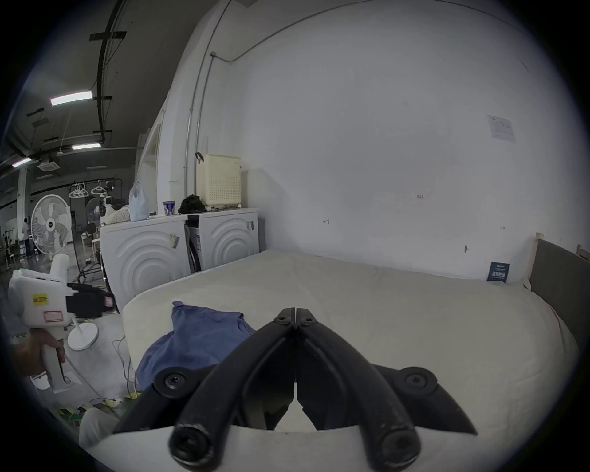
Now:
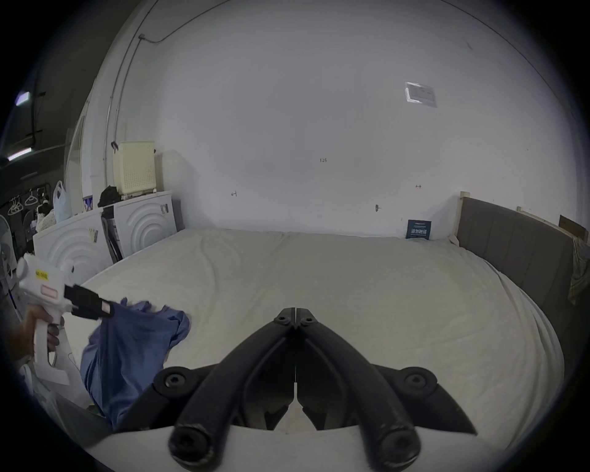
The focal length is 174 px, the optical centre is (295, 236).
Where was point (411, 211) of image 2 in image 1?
[493, 253]
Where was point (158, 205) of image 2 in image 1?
[244, 221]
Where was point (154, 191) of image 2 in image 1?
[239, 206]
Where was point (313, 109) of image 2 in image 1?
[409, 142]
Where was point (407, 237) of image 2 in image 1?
[488, 280]
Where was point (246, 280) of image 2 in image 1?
[356, 318]
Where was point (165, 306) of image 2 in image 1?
hidden
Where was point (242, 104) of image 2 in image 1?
[336, 131]
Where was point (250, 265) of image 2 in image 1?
[355, 301]
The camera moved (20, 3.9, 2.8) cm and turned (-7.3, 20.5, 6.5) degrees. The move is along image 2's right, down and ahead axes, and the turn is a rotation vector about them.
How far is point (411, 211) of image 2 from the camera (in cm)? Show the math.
Match in image 1: (493, 253)
Lens distortion: too large to triangulate
Depth by eye: about 94.4 cm
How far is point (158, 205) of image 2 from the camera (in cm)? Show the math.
Match in image 1: (244, 221)
Lens distortion: too large to triangulate
Depth by eye: about 108.9 cm
